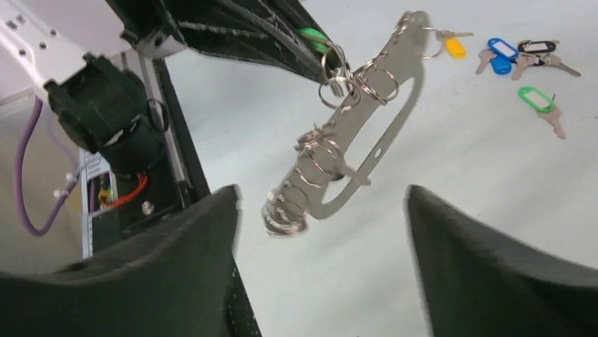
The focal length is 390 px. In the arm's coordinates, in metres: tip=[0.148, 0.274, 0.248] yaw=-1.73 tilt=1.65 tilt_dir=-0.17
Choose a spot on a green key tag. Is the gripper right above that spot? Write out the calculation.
Green key tag: at (537, 100)
Spot straight below the gripper: below the image
Gap right in the image ≈ 0.219 m
Gap up in the image ≈ 0.277 m
Image right, in the arm's axes = (cos(yaw), sin(yaw)) = (cos(-1.73), sin(-1.73)) = (-0.159, -0.987)
Image up, in the arm's axes = (-sin(yaw), cos(yaw)) = (0.987, -0.159)
Move = gap right × image right + gap up × image up = 0.219 × (-0.159, -0.987) + 0.277 × (0.987, -0.159) = (0.239, -0.260) m
Target = tip + move = (0.148, 0.274) + (0.239, -0.260) = (0.387, 0.014) m
Distance to move = √(0.239² + (-0.260)²) = 0.353 m
Lined up (within 0.02 m)? 0.353 ≥ 0.02, so no
